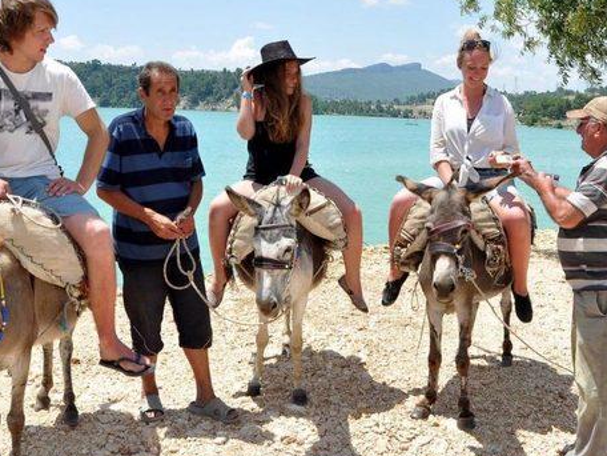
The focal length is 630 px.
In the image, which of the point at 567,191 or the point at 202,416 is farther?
the point at 202,416

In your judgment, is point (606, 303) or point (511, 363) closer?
point (606, 303)

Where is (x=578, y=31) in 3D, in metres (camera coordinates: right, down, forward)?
(4.62, -3.30, 10.72)

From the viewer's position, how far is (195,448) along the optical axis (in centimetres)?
521

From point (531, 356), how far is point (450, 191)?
10.5 ft

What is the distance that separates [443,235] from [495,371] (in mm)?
2693

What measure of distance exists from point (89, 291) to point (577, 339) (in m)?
3.51

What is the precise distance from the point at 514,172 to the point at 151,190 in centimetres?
284

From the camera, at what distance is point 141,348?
5487mm

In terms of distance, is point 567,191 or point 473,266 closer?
point 567,191

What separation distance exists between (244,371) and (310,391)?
0.85m

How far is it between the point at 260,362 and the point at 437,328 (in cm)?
177

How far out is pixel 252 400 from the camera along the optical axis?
20.2 ft

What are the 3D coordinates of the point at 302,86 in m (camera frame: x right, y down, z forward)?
(-0.01, -1.34, 5.97)

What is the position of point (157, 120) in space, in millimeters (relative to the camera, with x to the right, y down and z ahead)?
(-1200, -882, 5180)

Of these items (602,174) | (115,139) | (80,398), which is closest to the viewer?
(602,174)

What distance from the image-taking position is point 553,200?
169 inches

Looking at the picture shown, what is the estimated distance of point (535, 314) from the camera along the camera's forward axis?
8900 millimetres

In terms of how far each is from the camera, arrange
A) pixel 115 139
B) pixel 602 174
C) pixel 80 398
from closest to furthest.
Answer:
pixel 602 174 → pixel 115 139 → pixel 80 398

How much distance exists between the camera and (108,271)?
4.41 meters

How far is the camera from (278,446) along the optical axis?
530cm

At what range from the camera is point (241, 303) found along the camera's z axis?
9.07 meters

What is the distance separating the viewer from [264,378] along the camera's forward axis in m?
6.72
